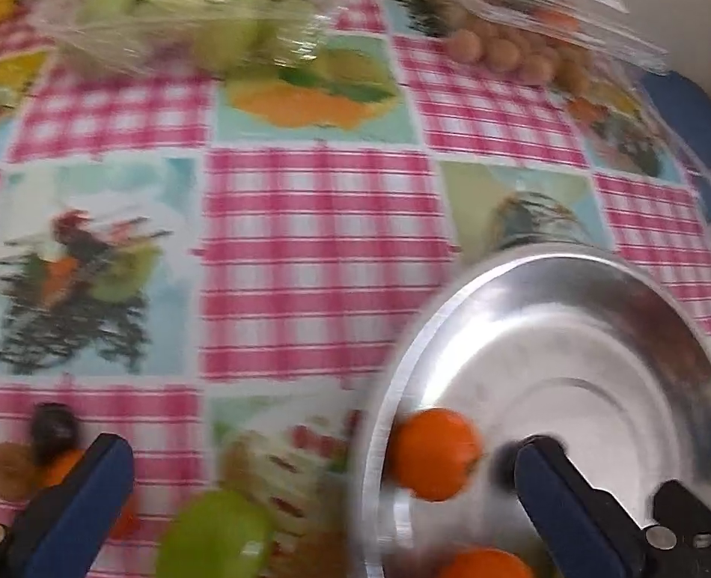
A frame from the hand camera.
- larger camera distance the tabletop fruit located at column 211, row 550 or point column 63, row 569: The tabletop fruit located at column 211, row 550.
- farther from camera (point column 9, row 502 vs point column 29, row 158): Point column 29, row 158.
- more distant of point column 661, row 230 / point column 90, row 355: Point column 661, row 230.
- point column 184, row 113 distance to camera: 9.3 inches.
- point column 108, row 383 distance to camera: 6.9 inches.
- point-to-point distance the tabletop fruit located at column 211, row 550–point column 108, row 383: 3.4 inches.
